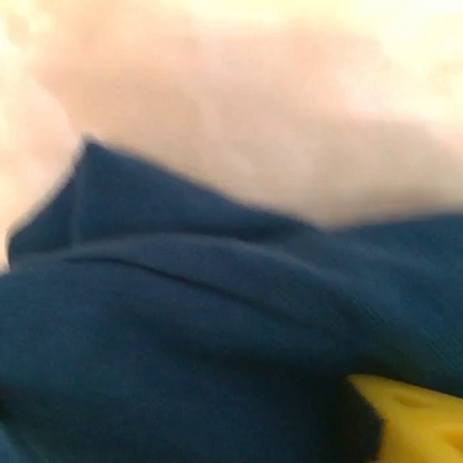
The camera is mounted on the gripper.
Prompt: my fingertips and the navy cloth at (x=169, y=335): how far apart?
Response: The navy cloth at (x=169, y=335) lies roughly 1.2cm from the fingertips.

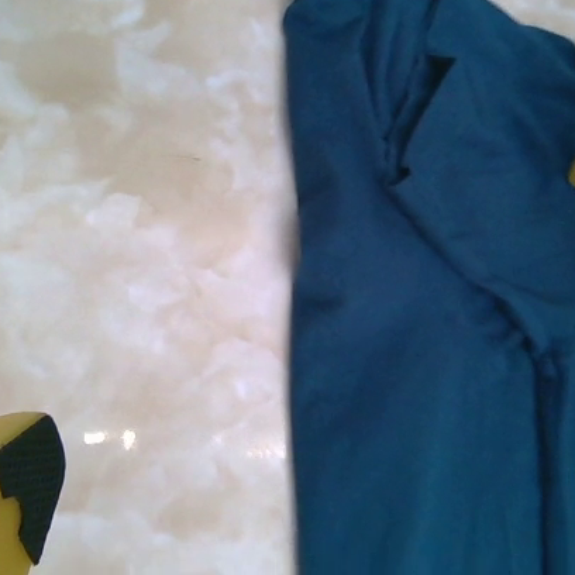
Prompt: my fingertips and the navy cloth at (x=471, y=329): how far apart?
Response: The navy cloth at (x=471, y=329) lies roughly 18.6cm from the fingertips.

